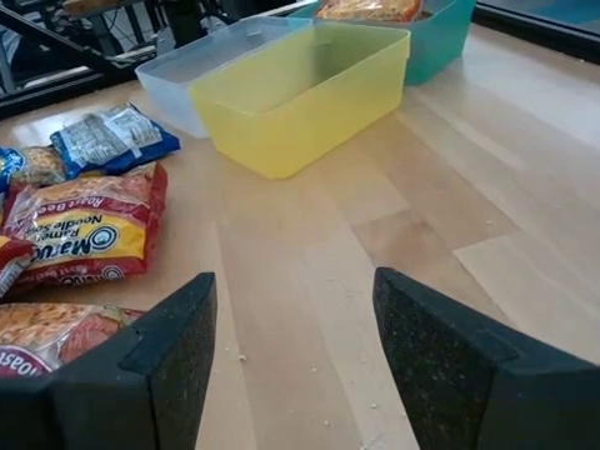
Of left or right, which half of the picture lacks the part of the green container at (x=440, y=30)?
left

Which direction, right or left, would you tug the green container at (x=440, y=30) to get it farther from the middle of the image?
right

